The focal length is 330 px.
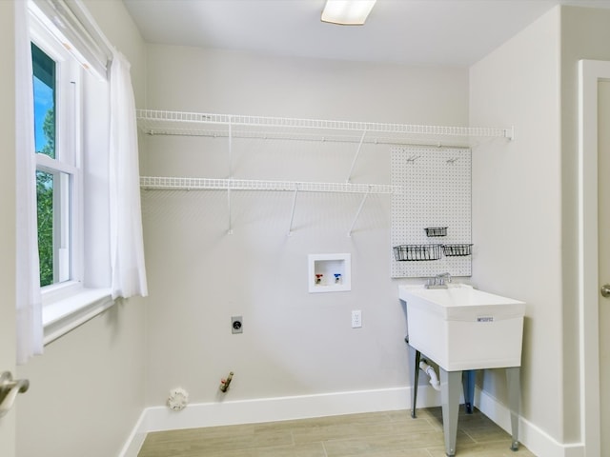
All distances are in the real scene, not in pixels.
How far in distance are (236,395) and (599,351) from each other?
2.06 m

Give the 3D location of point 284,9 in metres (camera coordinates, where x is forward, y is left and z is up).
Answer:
(1.76, 0.11, 1.16)

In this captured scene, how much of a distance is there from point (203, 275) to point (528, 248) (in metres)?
1.96

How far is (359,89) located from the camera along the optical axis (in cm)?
228

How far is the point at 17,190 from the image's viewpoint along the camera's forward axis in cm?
74

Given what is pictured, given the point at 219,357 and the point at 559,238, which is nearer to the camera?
the point at 559,238

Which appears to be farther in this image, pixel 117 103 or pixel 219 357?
pixel 219 357

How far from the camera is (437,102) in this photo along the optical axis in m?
2.37

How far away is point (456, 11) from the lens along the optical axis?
178 cm

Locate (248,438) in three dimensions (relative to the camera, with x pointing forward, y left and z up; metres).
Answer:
(1.98, 0.34, -1.26)

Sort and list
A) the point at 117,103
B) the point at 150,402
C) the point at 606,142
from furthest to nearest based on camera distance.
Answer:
the point at 150,402 > the point at 606,142 > the point at 117,103

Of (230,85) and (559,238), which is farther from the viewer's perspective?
(230,85)

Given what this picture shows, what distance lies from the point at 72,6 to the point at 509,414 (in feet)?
9.52

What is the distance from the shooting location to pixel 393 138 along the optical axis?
2314 millimetres

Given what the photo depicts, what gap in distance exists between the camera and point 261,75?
2.18 m

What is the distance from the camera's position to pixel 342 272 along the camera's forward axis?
7.49 feet

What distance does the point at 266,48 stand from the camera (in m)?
2.12

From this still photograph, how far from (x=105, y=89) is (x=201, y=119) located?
0.62m

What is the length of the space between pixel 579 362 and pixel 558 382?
15 cm

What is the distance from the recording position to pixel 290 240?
2211 millimetres

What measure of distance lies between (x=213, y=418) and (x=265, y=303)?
0.79 m

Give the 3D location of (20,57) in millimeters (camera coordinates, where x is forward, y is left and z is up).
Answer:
(749, 645, 388)

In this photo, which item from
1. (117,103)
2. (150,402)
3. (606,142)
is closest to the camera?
(117,103)
